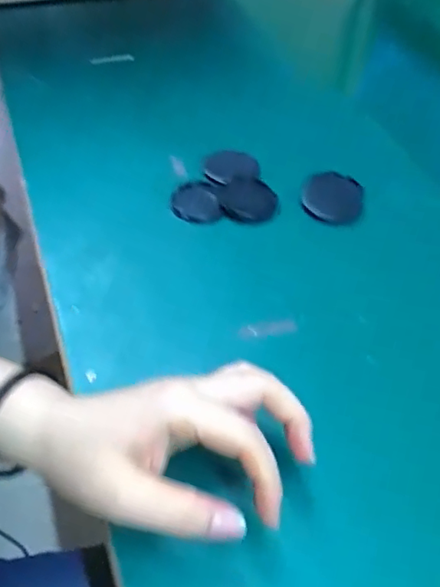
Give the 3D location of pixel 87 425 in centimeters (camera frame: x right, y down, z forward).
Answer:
(-6.4, 6.3, 26.1)

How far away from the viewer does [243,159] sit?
1.669ft

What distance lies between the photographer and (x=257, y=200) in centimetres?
46.7

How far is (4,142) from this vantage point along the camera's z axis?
1.85 m

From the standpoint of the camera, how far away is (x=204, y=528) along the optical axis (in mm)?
246

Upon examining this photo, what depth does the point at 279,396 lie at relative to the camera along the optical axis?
276 millimetres

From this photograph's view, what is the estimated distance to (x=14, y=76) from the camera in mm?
598

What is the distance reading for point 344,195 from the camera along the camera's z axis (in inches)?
19.02

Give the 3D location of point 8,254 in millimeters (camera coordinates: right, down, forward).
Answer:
(-463, -84, 1192)

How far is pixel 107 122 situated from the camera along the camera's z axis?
599mm

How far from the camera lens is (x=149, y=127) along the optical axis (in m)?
0.60

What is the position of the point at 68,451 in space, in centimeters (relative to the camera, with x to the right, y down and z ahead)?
(-7.2, 7.5, 25.9)
